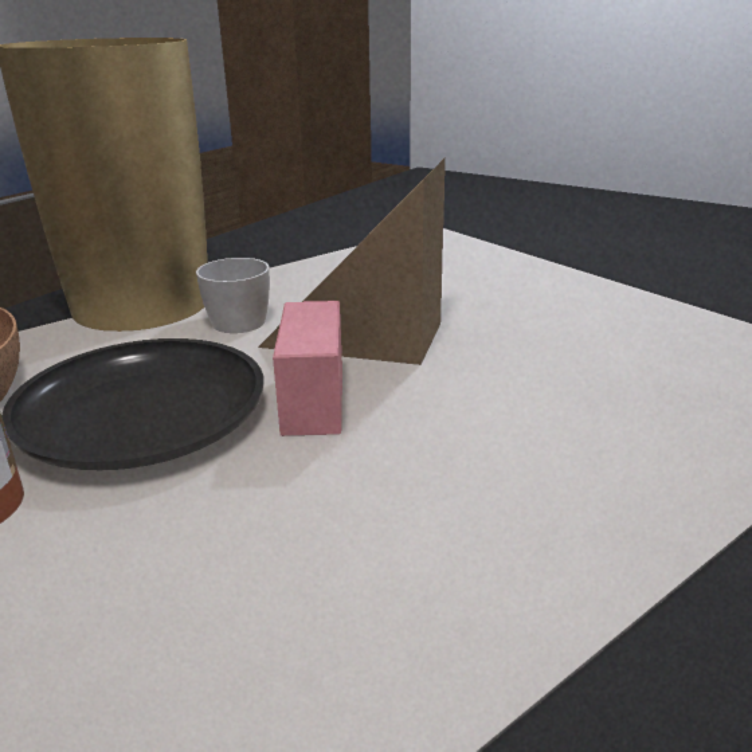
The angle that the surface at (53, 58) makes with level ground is 90 deg.
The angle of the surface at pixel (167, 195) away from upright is 2 deg.
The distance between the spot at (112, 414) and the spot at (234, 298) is 5 inches.
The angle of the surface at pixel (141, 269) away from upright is 4 deg.
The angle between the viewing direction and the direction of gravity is 62 deg.
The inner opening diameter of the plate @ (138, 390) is 5 inches.
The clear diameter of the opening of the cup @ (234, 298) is 2 inches.
